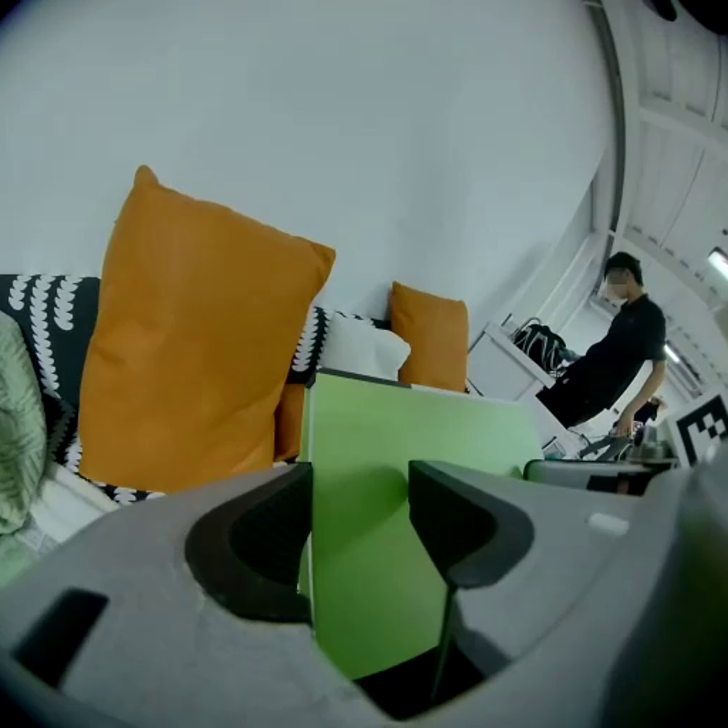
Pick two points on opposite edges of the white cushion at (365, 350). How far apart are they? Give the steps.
Actual size: about 22.4 cm
Edge pixels: (325, 339), (405, 362)
Size in the image = sqrt((405 - 325)^2 + (362 - 339)^2) = 83 px
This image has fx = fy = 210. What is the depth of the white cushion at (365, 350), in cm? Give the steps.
Depth = focal length * actual size / size in the image = 210 * 22.4 / 83 = 56.7 cm
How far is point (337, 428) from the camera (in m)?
0.114
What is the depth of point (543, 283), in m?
1.811
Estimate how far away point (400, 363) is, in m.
0.589
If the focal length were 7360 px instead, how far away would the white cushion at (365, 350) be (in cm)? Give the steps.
Depth = focal length * actual size / size in the image = 7360 * 22.4 / 83 = 1986.3 cm
